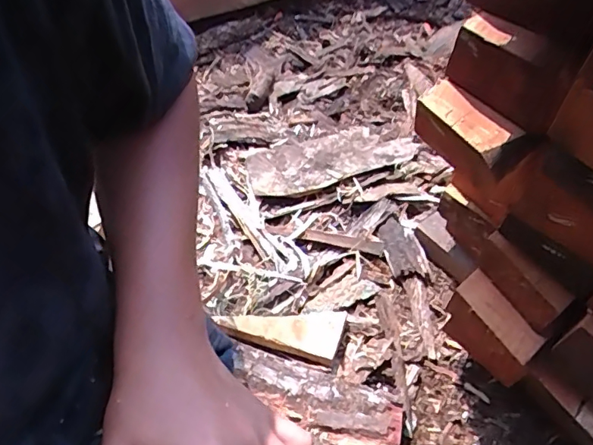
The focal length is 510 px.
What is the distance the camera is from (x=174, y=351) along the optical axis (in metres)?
0.30

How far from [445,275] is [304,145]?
44.1cm

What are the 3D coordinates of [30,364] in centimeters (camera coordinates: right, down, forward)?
(-13.1, 7.0, 25.0)

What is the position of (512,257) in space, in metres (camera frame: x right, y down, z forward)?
(0.277, 0.044, 0.650)

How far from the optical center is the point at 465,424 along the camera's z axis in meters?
0.78

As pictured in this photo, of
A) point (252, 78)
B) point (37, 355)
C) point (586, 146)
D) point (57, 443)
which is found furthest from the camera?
point (252, 78)

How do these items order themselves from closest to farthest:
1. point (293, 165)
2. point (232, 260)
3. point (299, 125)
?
point (232, 260) < point (293, 165) < point (299, 125)

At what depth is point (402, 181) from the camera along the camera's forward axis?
1.04 metres

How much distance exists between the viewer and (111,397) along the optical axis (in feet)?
0.91

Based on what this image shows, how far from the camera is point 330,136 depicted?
3.810ft

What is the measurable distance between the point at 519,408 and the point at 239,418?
25.46 inches

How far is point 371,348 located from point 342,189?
347 millimetres

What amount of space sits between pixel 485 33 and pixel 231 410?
1.525ft

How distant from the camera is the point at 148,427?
0.26 metres

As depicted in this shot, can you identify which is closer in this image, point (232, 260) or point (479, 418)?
point (479, 418)

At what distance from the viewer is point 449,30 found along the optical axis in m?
1.38

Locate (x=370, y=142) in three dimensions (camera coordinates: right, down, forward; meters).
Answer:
(0.165, -0.179, 1.130)

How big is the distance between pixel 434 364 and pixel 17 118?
758mm

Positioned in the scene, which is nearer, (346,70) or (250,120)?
(250,120)

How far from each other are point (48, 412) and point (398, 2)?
1.74 meters

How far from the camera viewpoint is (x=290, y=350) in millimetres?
845

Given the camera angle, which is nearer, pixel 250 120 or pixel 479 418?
pixel 479 418

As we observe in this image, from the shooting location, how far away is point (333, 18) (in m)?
1.60
